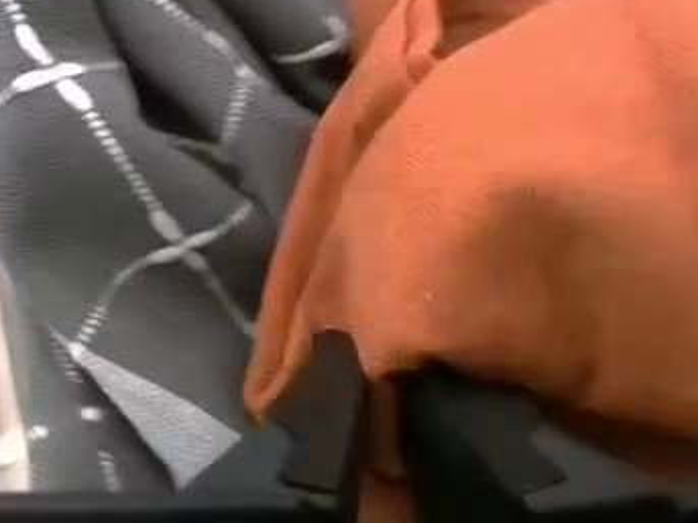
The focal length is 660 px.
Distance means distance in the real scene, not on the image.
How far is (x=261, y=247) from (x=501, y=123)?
44mm

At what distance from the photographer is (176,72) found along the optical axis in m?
0.11

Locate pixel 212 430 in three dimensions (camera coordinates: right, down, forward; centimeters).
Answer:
(-2.1, 2.6, 9.9)

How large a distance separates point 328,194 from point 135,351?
0.04 meters

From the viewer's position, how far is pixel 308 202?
4.08 inches

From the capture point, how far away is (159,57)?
0.361ft

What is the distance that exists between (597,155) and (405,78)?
0.03 meters

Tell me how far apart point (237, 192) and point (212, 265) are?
0.51 inches

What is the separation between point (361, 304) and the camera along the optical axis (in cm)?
9.1

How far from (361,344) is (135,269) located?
38mm

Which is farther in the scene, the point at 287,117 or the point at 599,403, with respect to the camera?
the point at 287,117

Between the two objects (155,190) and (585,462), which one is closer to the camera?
(585,462)

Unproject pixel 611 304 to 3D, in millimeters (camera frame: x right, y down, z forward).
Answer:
(32, 5, 81)

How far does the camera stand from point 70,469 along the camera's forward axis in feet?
0.34

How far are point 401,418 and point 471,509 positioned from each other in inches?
0.94

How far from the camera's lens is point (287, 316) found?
0.10 m

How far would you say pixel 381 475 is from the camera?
0.307 feet

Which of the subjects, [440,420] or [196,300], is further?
[196,300]

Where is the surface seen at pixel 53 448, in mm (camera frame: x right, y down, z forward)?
(-48, 30, 105)

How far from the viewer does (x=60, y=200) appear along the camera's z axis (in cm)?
10.0

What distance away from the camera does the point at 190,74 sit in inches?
4.33
